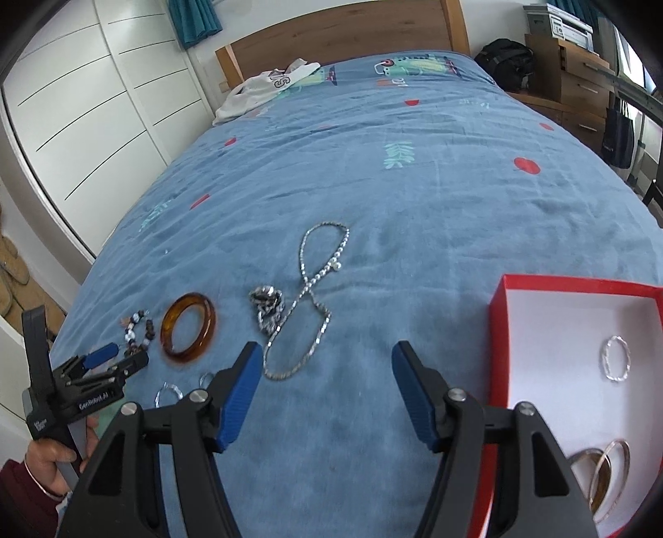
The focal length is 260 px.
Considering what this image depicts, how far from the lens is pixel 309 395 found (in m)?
0.162

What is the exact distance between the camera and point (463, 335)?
0.154m

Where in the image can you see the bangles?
(600,475)

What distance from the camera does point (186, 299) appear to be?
24.7 centimetres

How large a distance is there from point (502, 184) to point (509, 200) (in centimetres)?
3.6

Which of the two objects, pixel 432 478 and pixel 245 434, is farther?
pixel 245 434

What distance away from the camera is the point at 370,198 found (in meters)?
0.277

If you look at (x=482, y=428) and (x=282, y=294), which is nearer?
(x=482, y=428)

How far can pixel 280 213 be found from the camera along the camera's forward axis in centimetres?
30.1

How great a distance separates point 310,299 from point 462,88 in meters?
0.880

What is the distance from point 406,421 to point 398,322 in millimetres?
69

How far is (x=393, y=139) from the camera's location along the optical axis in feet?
1.231

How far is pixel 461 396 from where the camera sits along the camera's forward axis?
0.070m

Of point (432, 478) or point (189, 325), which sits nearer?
point (432, 478)

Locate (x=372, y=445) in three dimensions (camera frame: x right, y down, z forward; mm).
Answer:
(27, 102, 130)

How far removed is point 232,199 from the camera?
37.5 centimetres

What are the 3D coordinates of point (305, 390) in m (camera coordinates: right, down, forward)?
(-0.015, 0.077, 0.165)

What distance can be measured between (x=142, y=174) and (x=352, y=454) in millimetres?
1479
